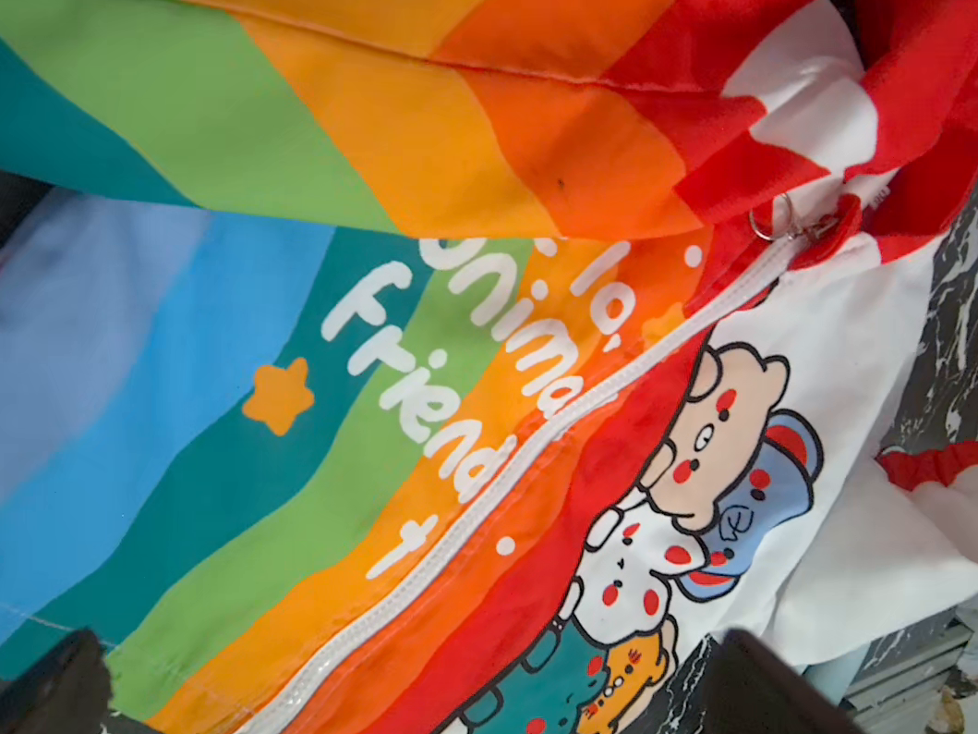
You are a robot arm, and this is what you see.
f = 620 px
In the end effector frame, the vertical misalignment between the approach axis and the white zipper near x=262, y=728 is 15.1 cm down.
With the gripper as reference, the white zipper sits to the left.
